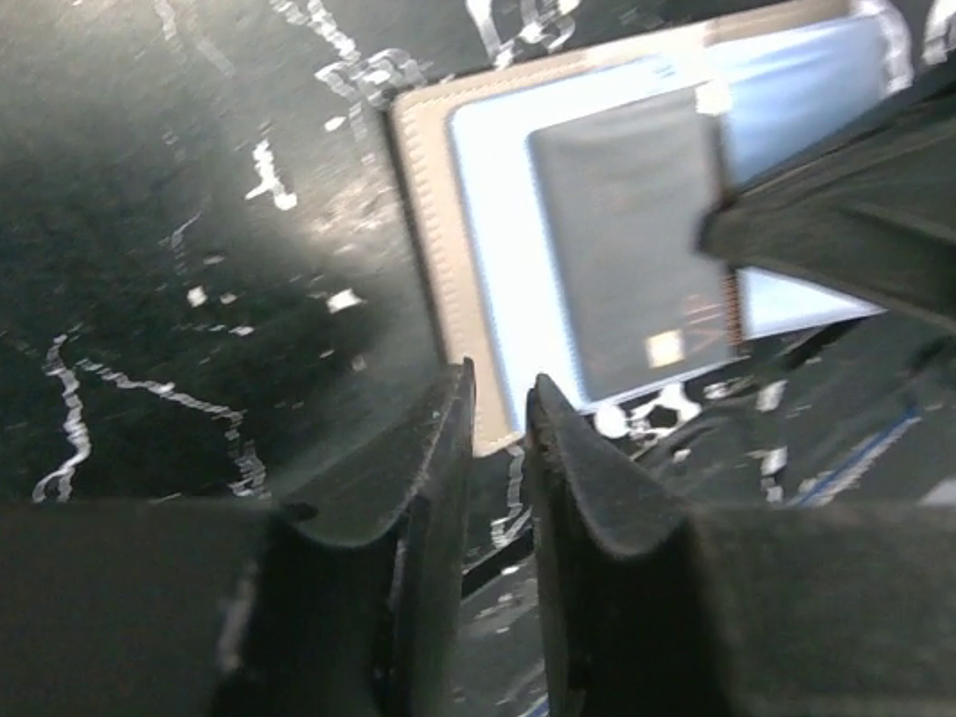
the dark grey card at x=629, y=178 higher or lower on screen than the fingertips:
higher
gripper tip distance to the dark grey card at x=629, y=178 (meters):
0.075
